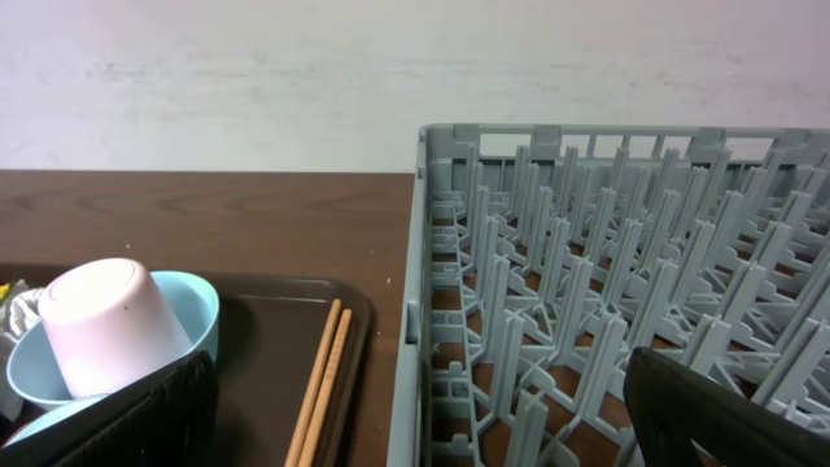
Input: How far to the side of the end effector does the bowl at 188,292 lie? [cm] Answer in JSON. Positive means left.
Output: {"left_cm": 16.7}
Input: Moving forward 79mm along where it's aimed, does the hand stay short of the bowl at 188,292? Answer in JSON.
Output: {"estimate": true}
